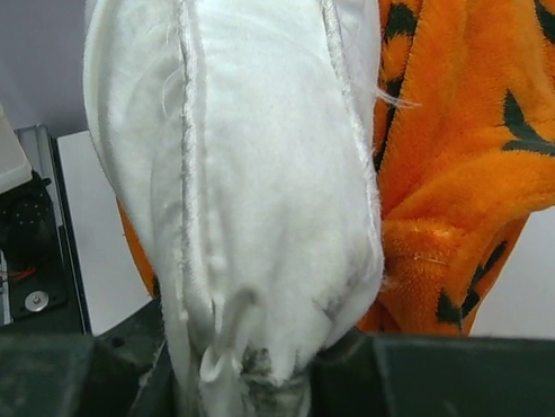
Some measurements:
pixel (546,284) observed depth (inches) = 23
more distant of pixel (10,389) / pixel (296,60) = pixel (296,60)
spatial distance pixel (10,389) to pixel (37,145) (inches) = 32
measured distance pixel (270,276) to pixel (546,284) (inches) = 25
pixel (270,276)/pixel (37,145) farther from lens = pixel (37,145)
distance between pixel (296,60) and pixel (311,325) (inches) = 2
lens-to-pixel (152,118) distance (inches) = 3
